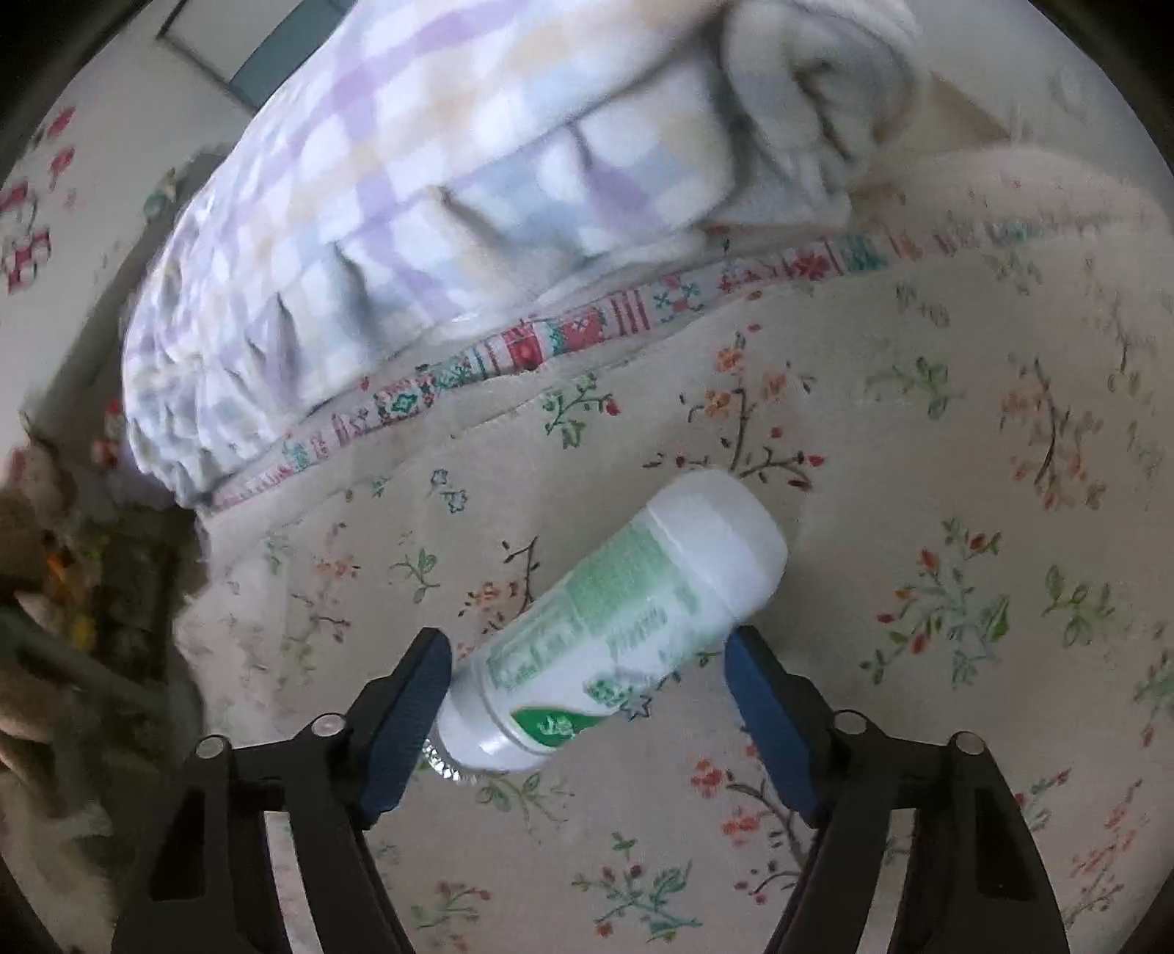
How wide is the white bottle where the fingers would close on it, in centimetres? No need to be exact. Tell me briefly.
I'd say 3 cm.
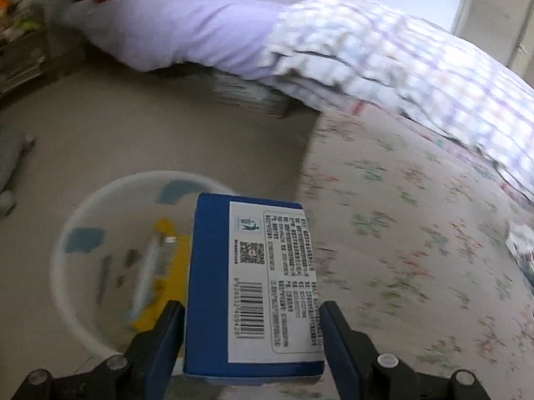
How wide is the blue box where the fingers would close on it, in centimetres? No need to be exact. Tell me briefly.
I'd say 6 cm.
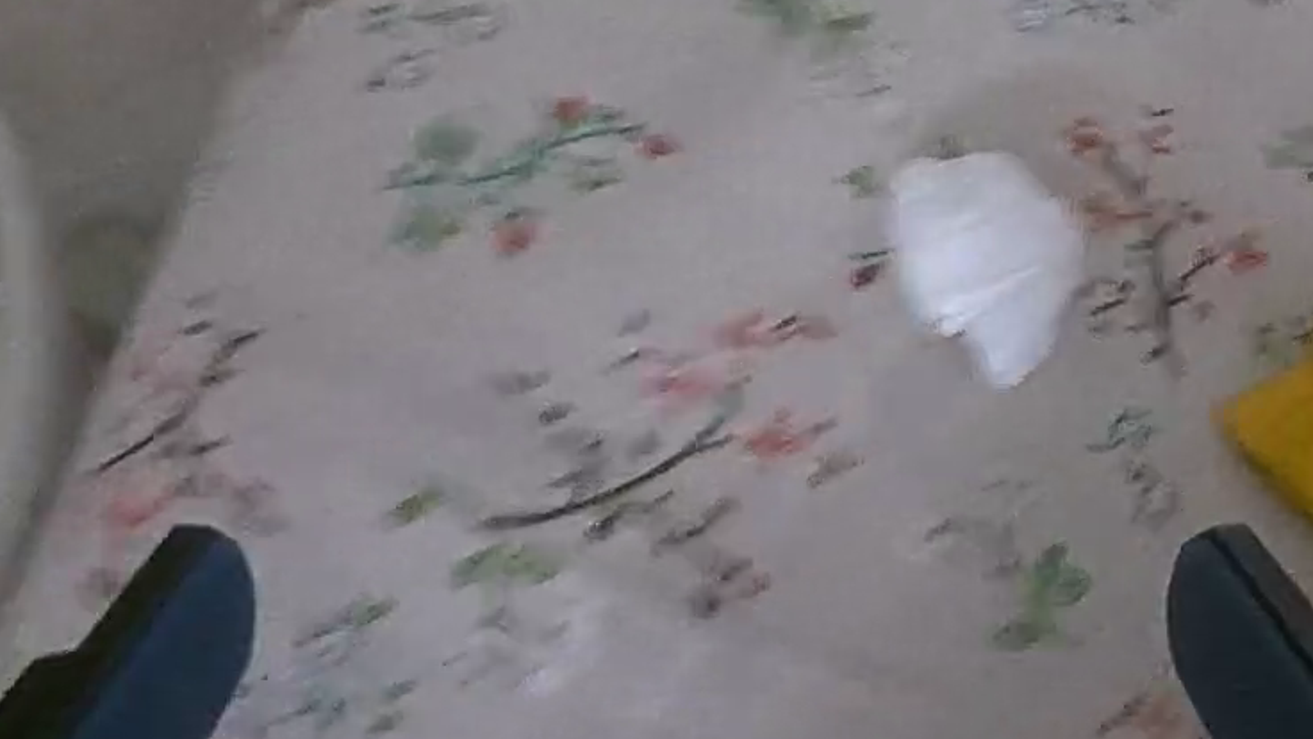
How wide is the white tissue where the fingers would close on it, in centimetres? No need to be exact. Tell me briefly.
I'd say 4 cm.
